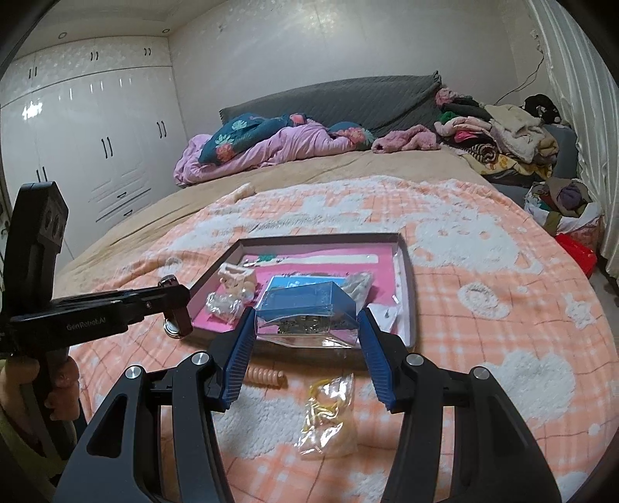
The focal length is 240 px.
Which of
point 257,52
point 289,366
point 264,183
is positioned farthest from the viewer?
point 257,52

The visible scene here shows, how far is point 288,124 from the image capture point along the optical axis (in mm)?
1629

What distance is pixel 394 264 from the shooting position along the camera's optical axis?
1.161 feet

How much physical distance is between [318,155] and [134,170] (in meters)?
1.97

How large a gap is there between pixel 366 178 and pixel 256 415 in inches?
30.20

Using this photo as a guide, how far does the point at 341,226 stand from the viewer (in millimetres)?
506

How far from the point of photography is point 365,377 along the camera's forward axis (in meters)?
0.21

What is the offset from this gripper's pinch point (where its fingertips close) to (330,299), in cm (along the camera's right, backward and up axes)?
(0.8, 3.1, 1.8)

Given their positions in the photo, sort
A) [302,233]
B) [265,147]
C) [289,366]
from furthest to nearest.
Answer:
[265,147] > [302,233] > [289,366]

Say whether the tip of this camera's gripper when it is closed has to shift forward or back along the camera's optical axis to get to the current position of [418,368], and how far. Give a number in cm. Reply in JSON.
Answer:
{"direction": "back", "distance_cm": 6.2}

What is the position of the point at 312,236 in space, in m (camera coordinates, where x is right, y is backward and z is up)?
(0.008, -0.414, 0.032)

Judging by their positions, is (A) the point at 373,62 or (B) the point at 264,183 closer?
(B) the point at 264,183

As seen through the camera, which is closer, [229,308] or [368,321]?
[368,321]

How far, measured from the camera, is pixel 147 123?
1927 millimetres

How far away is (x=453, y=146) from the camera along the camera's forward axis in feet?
4.26

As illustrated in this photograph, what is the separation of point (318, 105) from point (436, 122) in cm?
102.3

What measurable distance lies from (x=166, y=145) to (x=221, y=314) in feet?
9.34

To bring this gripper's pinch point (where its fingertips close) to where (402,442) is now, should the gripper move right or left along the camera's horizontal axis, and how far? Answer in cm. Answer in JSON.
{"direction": "right", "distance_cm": 2.3}

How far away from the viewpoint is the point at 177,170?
1.57m

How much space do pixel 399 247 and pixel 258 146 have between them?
4.646 feet

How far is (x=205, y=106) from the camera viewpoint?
223.3cm

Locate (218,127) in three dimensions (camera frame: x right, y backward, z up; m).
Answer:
(-1.030, -2.342, 1.469)

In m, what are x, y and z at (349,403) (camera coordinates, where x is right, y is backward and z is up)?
(0.039, -0.189, -0.140)

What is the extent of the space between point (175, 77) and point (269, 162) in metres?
2.31

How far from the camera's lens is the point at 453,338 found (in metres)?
0.21

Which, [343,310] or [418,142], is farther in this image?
[418,142]

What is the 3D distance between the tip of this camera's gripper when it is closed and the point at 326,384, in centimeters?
12.5
